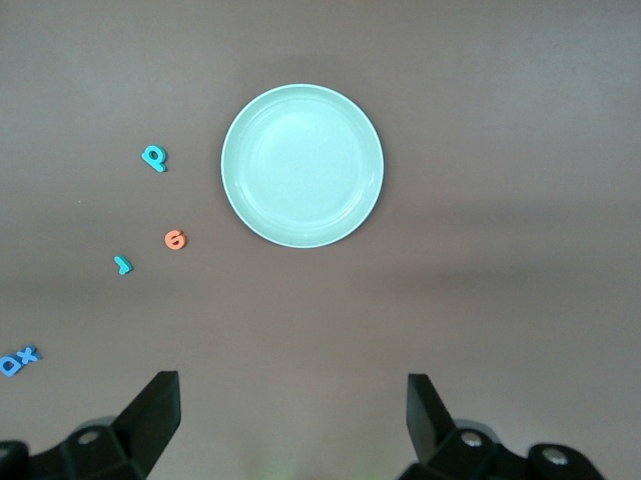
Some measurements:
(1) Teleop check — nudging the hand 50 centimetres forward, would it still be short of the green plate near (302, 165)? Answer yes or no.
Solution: No.
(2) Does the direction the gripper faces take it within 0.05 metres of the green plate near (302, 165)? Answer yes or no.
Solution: No.
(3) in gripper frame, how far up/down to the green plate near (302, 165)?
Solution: 11.7 centimetres up.
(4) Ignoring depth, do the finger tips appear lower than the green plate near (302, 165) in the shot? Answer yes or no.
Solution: Yes.
